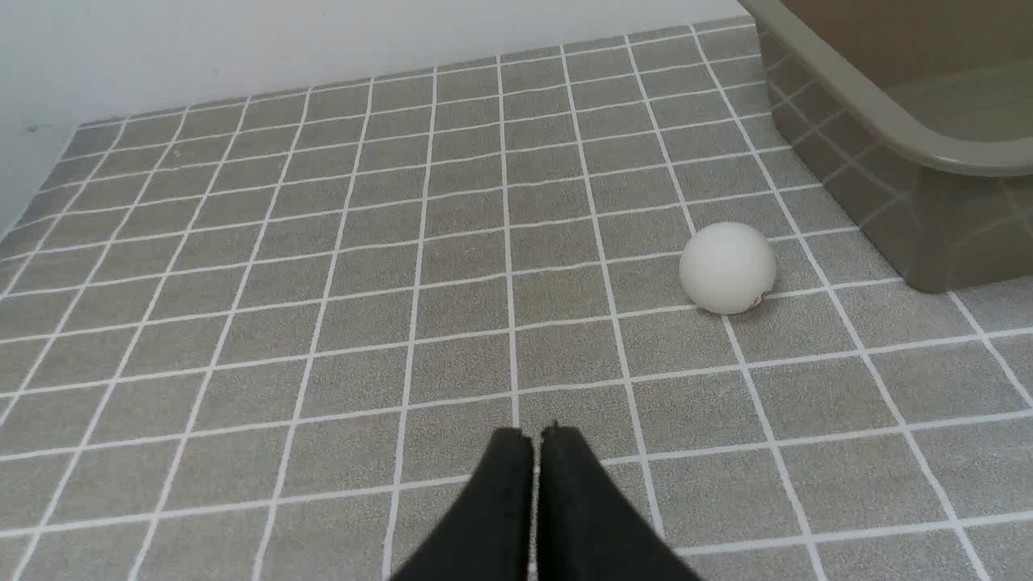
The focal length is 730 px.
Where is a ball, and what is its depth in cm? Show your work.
Pixel: (726, 269)
Edges: (679, 268), (775, 268)
Span in the image = 775 − 679 = 96 px
Physical span ≈ 3.9 cm
Depth = focal length × physical span / span in the image = 730 × 3.9 / 96 = 29.7 cm
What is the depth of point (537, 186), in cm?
42.1
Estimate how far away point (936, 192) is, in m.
0.270
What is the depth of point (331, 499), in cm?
28.1
